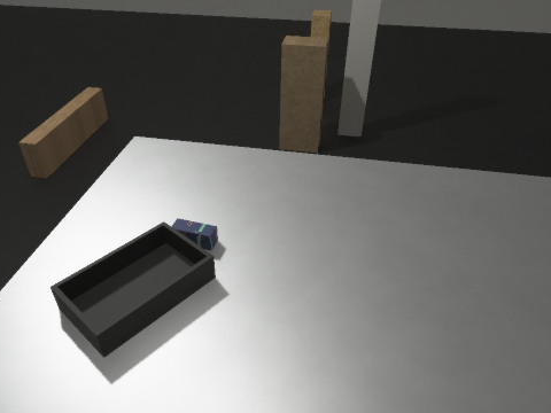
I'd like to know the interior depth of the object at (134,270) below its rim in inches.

1.6 inches

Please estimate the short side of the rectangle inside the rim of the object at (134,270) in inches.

4.5 inches

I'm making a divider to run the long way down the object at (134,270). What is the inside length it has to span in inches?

7.8 inches

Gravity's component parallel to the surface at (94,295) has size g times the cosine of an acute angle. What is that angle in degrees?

89°

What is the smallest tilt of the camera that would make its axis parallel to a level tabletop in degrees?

37°

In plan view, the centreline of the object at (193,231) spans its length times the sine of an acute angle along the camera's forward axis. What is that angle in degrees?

16°

